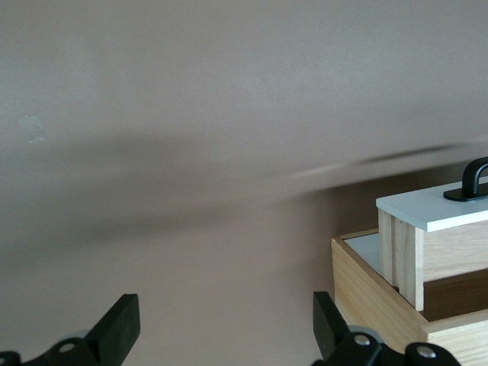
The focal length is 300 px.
[INFO] the handle at pixel [471, 191] position wrt fingertips: Right: 0.23 m; up: 0.05 m; forward: 0.13 m
